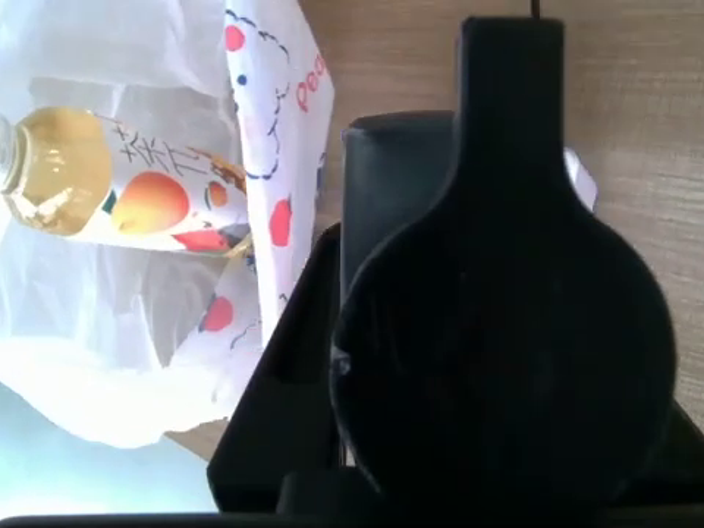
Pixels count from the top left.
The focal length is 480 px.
Query: At what distance from the camera does point <596, 192> appear?
Result: 23.6 cm
Query: How far is it from point <225, 263> over to point <59, 201>?
Result: 13.6 cm
Query: Compare the depth of point <657, 53> and point <62, 449>; which is closer to the camera?
Result: point <657, 53>
Query: Quick one: depth of point <59, 201>?
Result: 24.2 cm
